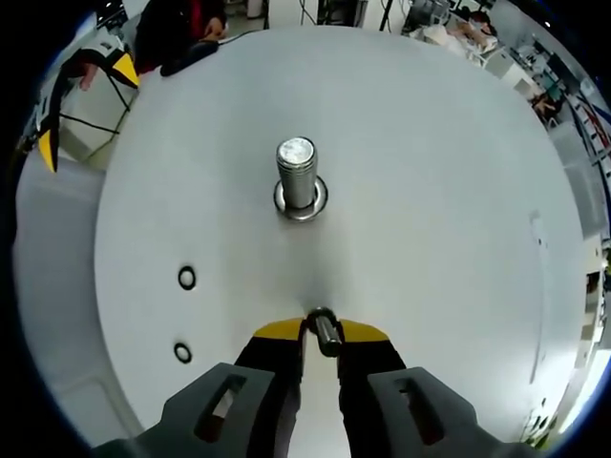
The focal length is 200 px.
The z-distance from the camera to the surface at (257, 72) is 19cm.
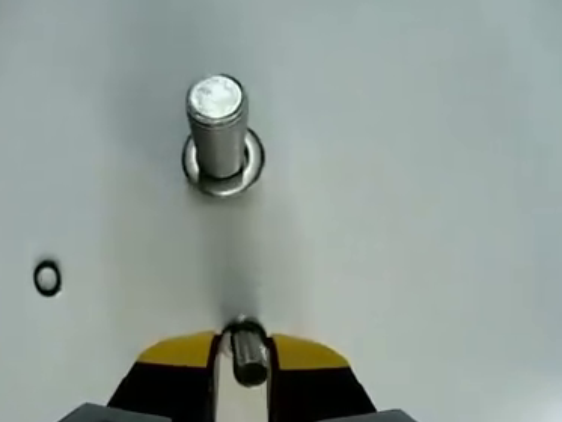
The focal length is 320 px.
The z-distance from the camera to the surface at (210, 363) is 8cm.
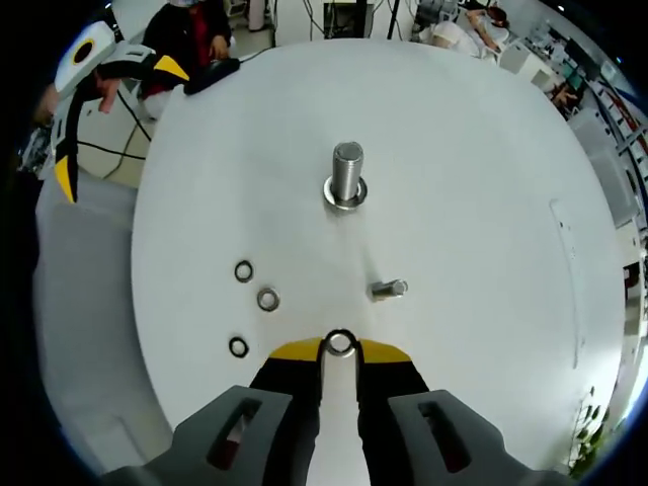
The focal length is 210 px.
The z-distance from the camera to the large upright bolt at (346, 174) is 13cm.
